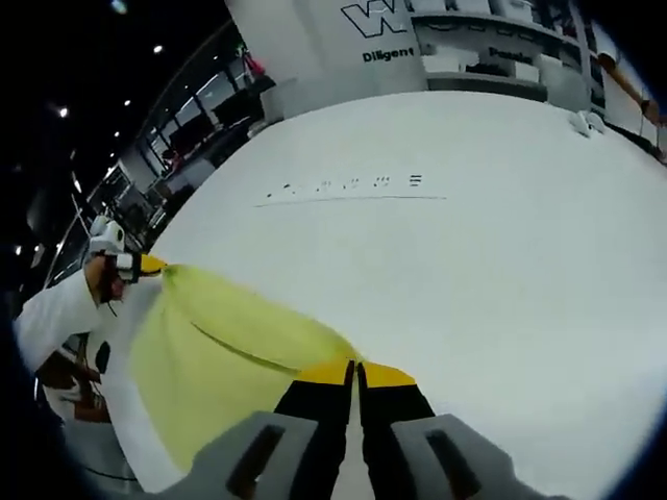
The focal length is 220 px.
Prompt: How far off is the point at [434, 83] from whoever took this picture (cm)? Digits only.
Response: 131

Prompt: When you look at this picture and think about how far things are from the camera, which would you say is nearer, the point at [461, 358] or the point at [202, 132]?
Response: point at [461, 358]

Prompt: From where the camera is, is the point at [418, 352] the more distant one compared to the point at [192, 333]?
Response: no

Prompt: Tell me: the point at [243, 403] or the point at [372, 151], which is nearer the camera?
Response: point at [243, 403]

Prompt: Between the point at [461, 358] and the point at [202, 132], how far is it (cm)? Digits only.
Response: 331

